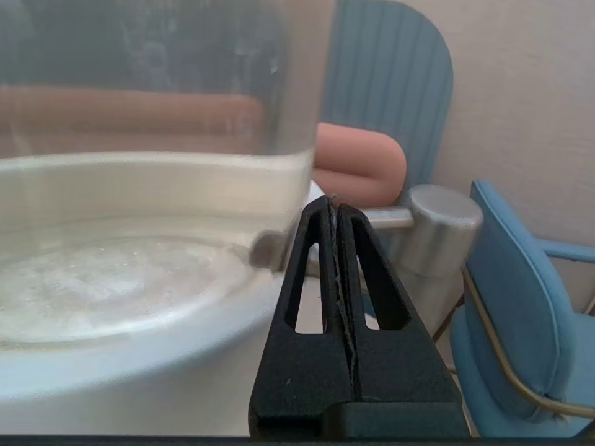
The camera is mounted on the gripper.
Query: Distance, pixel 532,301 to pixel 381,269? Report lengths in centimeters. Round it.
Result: 66
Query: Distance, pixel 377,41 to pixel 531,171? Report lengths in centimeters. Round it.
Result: 53
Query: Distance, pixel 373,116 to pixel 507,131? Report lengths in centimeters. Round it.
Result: 34
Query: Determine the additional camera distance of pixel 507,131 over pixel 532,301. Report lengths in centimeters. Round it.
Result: 38
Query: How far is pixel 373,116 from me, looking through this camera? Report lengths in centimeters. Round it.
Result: 106
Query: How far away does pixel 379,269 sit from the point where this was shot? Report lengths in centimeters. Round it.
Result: 11
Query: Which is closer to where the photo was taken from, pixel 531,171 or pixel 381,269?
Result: pixel 381,269
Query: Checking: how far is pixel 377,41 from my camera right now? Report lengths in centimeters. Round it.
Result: 97
